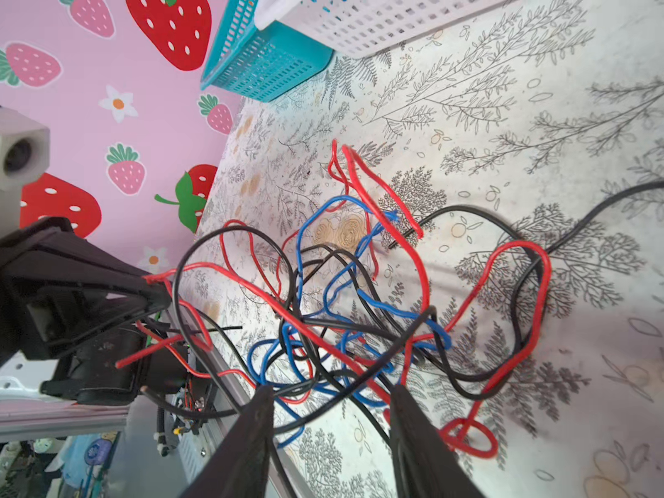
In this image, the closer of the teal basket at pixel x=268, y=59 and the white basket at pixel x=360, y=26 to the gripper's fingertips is the white basket.
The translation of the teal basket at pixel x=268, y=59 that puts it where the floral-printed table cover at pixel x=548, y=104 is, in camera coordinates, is 20.2 centimeters to the right, 14.6 centimeters down and 20.0 centimeters back.
